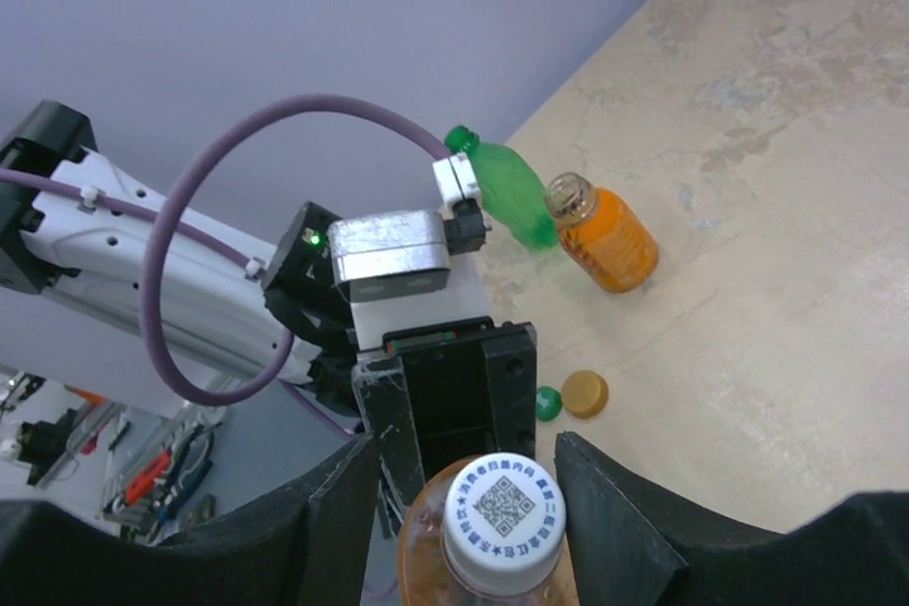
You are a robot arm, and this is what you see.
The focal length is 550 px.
> If this photo were rotated 360 degrees, which side would the small orange bottle @ (605,239) be on, right or left? Return JSON.
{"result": "right"}
> Suppose a robot must pull the small orange bottle @ (605,239), not push it, so it lines up with the image centre. Which side of the small orange bottle @ (605,239) should the gripper hold, left or right? Return JSON.
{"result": "left"}
> To make the white cap @ (504,510) as far from the camera as the green cap @ (549,400), which way would the white cap @ (504,510) need to move, toward the camera or away from the camera? Return JSON.
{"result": "away from the camera"}
> In a top-to-bottom list of what's in the photo, would the green bottle @ (511,186) be placed after the white cap @ (504,510)? Return JSON.
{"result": "no"}
